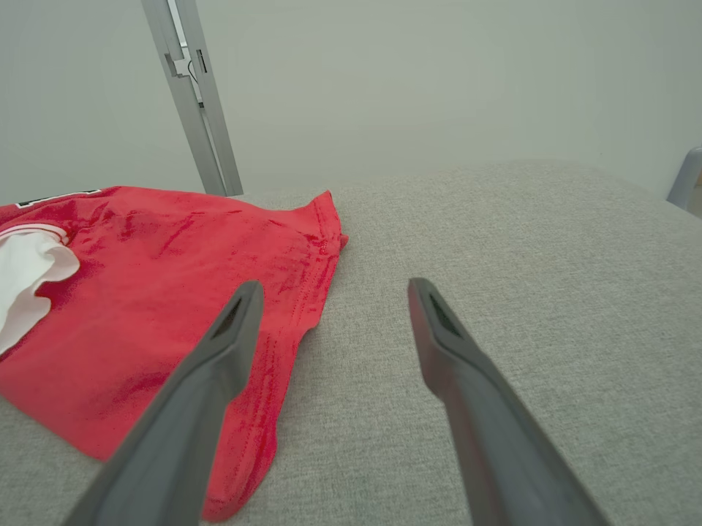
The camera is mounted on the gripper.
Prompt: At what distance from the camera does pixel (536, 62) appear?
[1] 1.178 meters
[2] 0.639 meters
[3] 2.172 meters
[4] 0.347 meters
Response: [2]

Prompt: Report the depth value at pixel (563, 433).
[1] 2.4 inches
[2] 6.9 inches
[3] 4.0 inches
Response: [2]

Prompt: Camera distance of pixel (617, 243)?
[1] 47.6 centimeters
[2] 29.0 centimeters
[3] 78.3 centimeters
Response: [2]

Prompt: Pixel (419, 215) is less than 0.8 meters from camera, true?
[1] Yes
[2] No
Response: [1]

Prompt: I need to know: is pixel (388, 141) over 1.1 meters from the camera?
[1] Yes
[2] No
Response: [2]

